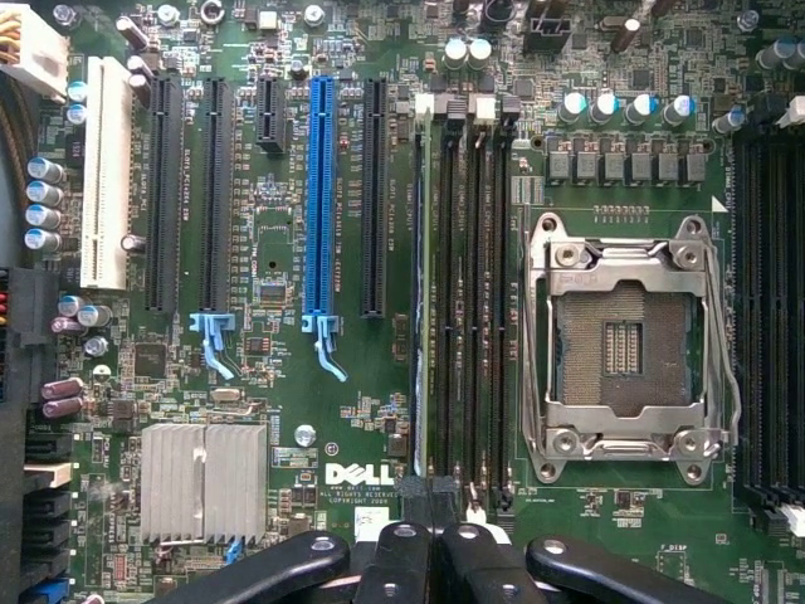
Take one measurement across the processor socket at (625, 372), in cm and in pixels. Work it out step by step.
Real size: about 8.3 cm
Edges: (625, 459), (627, 239)
Size in pixels = sqrt((627 - 625)^2 + (459 - 239)^2) = 220 px
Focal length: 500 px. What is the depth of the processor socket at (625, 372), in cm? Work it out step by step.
Depth = focal length * real size / size in pixels = 500 * 8.3 / 220 = 18.9 cm
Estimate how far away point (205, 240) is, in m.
0.189
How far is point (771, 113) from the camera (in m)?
0.177
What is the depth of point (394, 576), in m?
0.082
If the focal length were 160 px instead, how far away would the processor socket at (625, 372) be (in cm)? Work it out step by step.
Depth = focal length * real size / size in pixels = 160 * 8.3 / 220 = 6.0 cm
